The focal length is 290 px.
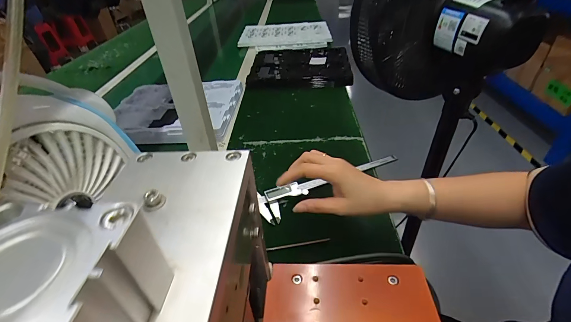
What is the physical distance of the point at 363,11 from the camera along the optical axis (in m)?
0.582

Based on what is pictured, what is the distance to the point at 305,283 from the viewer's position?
258 mm

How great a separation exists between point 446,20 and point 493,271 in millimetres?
648

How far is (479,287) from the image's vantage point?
2.517 ft

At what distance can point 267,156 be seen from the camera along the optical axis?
1.951 feet

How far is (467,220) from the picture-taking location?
0.389m

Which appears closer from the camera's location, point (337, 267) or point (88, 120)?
point (337, 267)

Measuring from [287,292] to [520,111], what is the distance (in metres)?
1.981

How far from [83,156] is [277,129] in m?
0.416

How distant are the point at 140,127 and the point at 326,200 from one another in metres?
0.502

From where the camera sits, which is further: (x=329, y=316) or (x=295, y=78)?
(x=295, y=78)

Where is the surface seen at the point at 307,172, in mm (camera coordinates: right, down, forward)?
(27, 15, 364)

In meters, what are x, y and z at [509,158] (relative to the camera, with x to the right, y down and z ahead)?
(1.440, -0.015, 1.861)

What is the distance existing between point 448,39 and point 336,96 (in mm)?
333

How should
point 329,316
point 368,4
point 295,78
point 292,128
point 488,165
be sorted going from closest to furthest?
point 329,316
point 368,4
point 292,128
point 295,78
point 488,165

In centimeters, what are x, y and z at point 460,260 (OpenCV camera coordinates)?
(47.5, 26.9, 78.3)

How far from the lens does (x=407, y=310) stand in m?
0.236

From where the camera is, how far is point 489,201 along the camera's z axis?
0.378 metres

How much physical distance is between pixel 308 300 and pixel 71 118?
0.993 ft

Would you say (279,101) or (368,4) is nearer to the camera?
(368,4)

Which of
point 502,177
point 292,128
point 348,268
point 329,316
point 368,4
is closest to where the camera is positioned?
point 329,316

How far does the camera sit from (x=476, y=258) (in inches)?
30.32

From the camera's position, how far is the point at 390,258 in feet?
1.248
